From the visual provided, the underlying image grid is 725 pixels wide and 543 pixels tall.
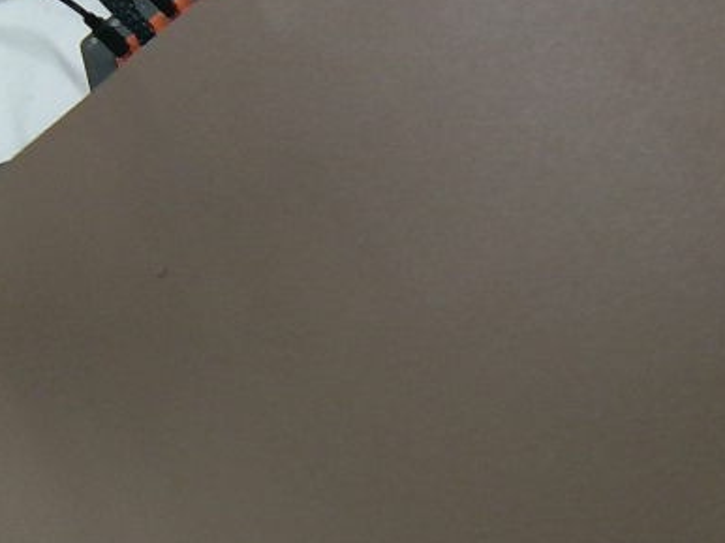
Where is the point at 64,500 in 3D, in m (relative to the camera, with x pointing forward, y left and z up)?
(0.291, 0.098, -0.076)

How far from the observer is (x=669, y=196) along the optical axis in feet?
0.784

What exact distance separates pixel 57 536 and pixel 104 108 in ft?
0.492

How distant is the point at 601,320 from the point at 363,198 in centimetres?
8.4

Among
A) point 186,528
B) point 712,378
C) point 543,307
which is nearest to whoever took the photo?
point 712,378

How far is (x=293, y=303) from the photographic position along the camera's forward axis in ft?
0.907

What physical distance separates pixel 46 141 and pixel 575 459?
0.223m

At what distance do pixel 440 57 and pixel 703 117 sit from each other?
0.272 feet

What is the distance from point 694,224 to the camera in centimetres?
23.5

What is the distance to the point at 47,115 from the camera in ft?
1.563

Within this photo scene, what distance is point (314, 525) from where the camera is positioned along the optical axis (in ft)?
0.837

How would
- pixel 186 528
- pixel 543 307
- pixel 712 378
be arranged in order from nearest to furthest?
pixel 712 378, pixel 543 307, pixel 186 528

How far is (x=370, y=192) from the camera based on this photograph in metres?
0.275

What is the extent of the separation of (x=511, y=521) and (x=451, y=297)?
0.218 ft

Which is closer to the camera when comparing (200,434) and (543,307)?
(543,307)

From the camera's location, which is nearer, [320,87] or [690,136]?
[690,136]

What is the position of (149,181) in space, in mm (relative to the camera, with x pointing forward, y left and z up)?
(308, 74, 31)

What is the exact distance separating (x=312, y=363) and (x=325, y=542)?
5.3cm

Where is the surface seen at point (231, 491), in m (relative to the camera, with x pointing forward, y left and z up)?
(0.269, 0.040, -0.068)

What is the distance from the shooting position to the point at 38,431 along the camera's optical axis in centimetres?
30.2

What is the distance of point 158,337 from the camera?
0.293m

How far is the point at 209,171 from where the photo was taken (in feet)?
0.983

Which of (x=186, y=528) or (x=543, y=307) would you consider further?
(x=186, y=528)
